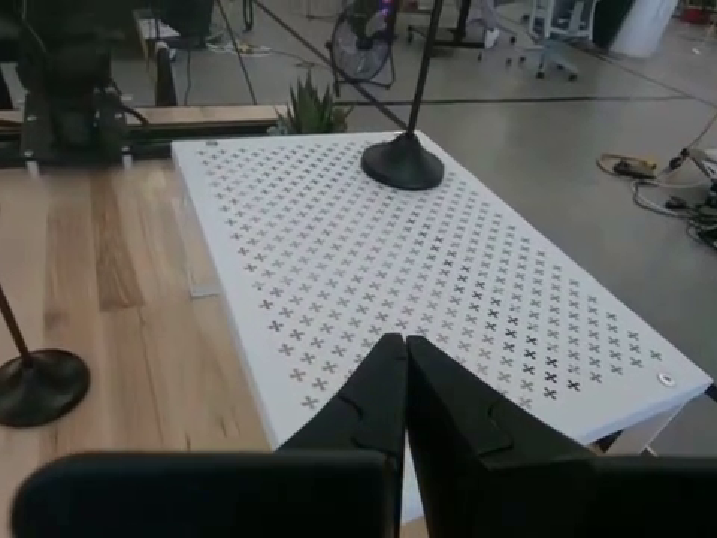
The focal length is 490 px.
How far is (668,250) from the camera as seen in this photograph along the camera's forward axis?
2.332 metres

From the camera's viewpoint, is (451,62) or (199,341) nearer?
(199,341)

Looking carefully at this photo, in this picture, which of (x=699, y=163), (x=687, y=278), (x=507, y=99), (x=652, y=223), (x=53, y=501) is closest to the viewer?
(x=53, y=501)

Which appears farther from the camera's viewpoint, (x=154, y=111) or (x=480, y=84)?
(x=480, y=84)

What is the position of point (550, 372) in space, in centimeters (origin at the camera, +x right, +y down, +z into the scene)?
(9.6, 5.2, 24.4)

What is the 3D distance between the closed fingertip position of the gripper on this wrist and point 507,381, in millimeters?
145

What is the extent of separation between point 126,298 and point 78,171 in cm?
25.5

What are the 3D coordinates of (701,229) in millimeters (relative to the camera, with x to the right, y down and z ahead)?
(1786, -206, 2513)

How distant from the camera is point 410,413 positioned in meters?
0.089

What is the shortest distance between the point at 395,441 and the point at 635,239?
8.785 feet

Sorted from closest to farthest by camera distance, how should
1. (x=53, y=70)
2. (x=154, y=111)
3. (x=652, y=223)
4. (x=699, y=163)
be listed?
(x=53, y=70)
(x=154, y=111)
(x=652, y=223)
(x=699, y=163)

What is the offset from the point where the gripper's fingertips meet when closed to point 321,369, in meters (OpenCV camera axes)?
(-0.028, 0.028, 0.115)

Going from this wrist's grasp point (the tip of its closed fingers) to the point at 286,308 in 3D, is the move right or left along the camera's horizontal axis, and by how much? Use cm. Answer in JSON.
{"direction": "left", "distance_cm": 4.8}

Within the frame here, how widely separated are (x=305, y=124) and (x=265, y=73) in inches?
120.66

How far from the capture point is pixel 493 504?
0.053 metres

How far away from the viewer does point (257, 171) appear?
1.190 feet

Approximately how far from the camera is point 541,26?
4436 mm

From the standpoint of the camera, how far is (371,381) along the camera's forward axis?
8.0cm

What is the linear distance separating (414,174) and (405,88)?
350.1 centimetres

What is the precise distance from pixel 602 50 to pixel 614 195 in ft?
11.094

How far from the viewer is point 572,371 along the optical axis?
24.7 cm

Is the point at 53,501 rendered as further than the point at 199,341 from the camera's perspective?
No

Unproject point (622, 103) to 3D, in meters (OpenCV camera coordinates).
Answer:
(2.226, -1.393, 4.083)

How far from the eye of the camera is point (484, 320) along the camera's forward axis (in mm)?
269

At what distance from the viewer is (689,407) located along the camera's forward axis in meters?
1.579

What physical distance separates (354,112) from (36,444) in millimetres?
3020

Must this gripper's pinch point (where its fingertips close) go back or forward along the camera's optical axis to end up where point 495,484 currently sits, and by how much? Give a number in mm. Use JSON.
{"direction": "back", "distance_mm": 56}
